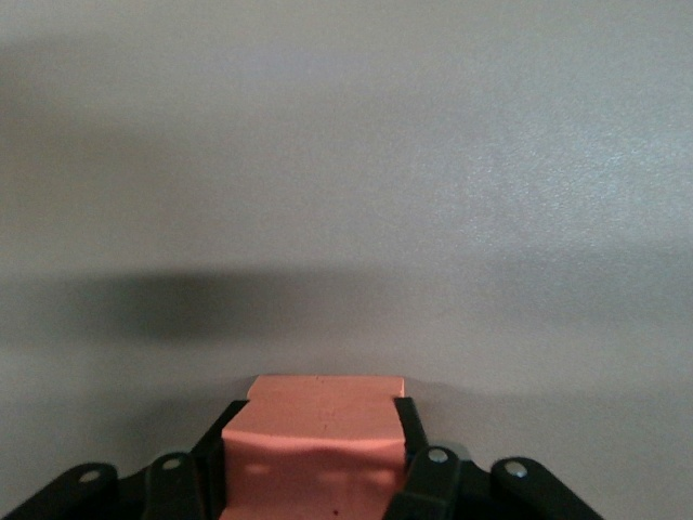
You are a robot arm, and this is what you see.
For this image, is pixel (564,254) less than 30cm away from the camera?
yes
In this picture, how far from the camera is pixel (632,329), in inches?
6.4in
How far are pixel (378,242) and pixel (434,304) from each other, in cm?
3.4cm
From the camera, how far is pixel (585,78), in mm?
160mm
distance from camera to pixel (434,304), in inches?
6.6in
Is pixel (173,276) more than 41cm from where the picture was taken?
no
